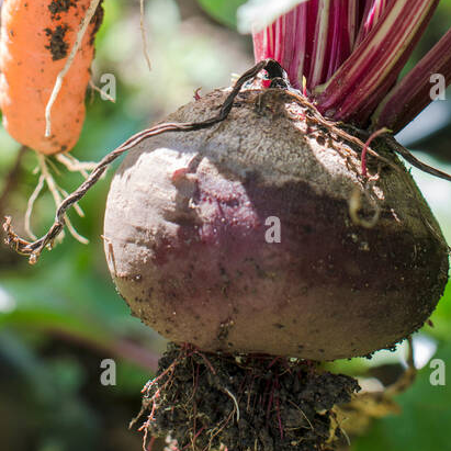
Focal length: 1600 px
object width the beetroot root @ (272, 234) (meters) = 0.060
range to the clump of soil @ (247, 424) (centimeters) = 29.9
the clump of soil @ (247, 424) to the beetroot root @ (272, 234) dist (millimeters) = 45
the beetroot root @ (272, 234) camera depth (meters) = 0.277
